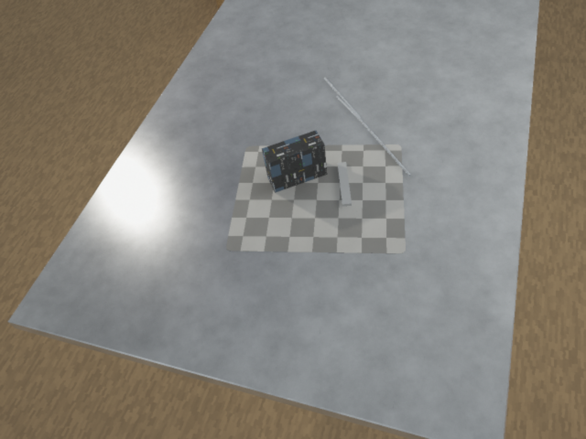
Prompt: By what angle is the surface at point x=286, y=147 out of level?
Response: 0 degrees

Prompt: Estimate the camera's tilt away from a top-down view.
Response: 38 degrees

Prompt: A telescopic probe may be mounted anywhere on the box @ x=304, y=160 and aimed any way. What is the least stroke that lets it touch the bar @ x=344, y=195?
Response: 1 inch

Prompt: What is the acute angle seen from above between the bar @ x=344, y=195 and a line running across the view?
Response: 88 degrees

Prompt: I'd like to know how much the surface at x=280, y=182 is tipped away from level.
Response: 90 degrees

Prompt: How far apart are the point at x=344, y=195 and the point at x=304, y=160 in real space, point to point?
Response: 4 inches

